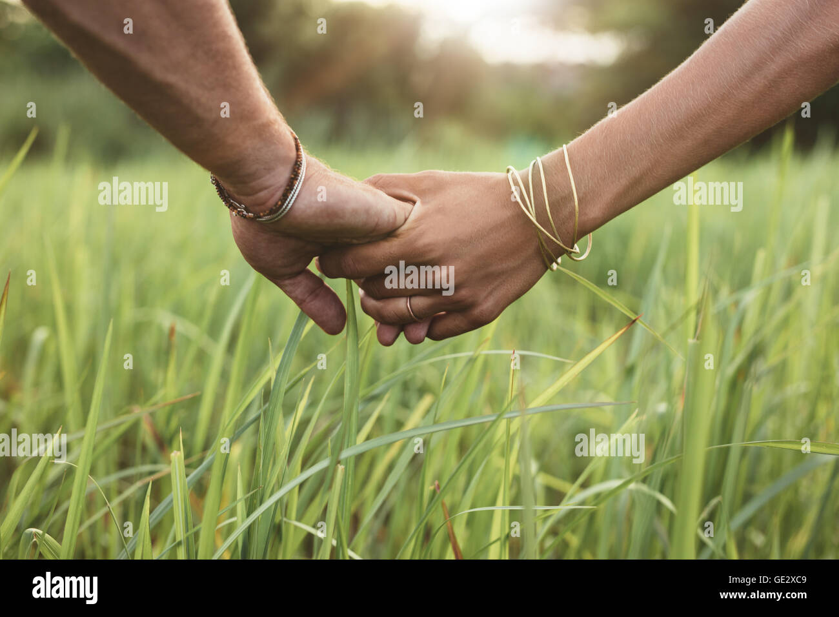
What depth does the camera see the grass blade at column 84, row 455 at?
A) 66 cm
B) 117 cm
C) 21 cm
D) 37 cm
D
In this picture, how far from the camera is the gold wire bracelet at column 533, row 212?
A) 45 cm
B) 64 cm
A
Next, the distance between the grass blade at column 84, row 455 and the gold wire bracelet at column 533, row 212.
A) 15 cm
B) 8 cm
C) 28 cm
C
